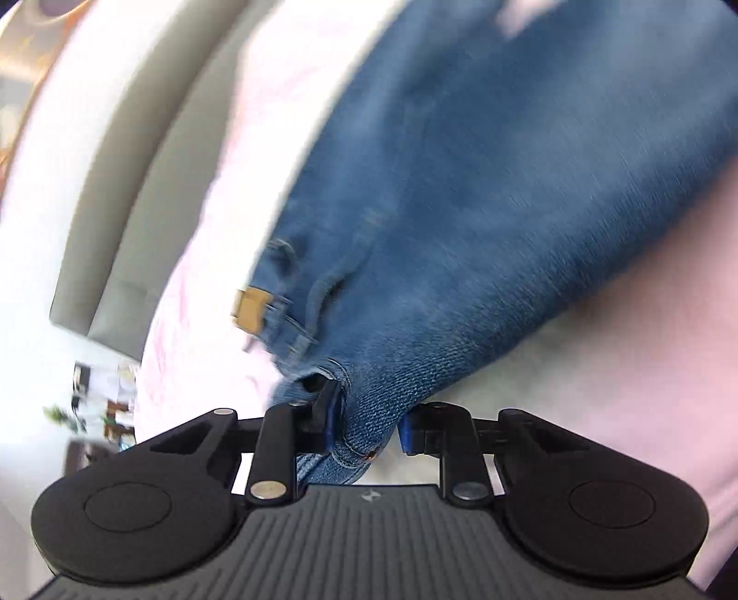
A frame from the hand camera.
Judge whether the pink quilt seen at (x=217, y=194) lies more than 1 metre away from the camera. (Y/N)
N
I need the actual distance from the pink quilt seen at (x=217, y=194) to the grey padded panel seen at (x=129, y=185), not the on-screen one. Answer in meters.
0.534
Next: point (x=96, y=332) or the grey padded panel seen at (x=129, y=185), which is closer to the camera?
grey padded panel seen at (x=129, y=185)
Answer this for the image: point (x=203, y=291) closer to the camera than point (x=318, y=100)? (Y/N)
N
